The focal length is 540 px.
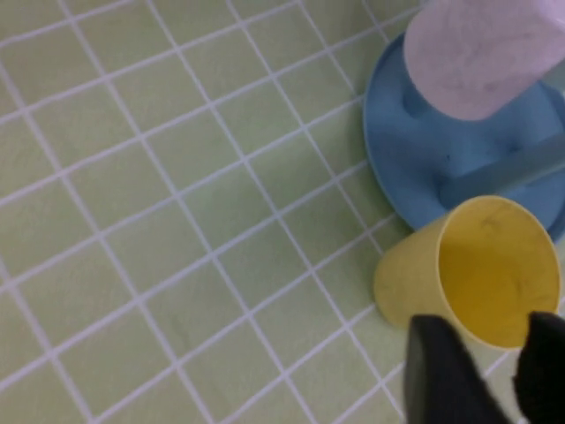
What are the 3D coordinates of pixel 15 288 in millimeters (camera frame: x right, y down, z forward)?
(-148, 39, 298)

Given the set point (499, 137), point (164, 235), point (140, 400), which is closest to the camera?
point (140, 400)

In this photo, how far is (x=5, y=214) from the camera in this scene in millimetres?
309

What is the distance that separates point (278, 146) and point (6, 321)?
0.199 meters

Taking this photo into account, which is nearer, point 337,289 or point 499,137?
point 337,289

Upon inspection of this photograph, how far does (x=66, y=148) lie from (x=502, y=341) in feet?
0.898

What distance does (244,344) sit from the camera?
0.327 meters

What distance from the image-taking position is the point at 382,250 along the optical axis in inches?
14.78

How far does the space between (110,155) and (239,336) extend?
0.138 meters

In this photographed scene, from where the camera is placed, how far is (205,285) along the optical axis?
13.00 inches

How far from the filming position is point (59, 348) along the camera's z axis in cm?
29.5

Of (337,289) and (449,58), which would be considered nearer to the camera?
(449,58)

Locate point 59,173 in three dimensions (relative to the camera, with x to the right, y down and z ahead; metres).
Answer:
(-0.135, -0.026, 0.326)

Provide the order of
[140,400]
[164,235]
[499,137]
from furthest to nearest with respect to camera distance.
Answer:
[499,137] > [164,235] > [140,400]

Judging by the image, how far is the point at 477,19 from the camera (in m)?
0.280

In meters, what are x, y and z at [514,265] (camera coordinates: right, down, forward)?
(0.130, 0.027, 0.305)

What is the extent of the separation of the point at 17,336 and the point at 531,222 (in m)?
0.280

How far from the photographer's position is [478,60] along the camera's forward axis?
0.292 metres

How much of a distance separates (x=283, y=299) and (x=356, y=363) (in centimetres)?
6.2

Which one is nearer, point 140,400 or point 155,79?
point 140,400

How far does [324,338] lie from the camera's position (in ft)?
1.129

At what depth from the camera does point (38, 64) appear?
34.4 centimetres

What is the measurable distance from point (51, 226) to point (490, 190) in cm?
26.6
